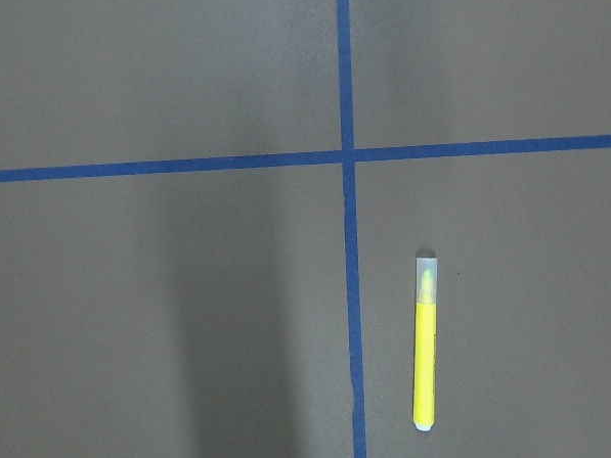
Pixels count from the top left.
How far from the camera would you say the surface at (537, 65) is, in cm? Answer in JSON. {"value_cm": 36.7}
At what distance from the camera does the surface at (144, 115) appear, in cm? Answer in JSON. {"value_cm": 39.1}
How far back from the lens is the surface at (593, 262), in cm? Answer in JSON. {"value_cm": 36.6}
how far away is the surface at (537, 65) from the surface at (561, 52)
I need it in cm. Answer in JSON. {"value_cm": 2.1}
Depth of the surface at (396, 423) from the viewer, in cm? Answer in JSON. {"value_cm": 37.7}
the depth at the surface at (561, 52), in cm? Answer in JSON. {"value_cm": 36.6}
